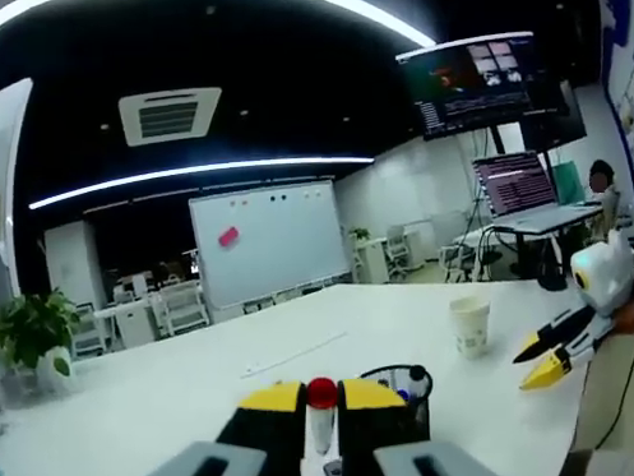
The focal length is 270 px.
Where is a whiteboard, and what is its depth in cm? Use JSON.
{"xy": [287, 246], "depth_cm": 152.3}
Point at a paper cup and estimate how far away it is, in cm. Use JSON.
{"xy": [477, 310], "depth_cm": 36.0}
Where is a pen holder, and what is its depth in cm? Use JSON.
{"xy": [401, 373], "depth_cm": 26.8}
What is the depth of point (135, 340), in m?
2.39
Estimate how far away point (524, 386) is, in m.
0.21
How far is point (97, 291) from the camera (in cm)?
401.5
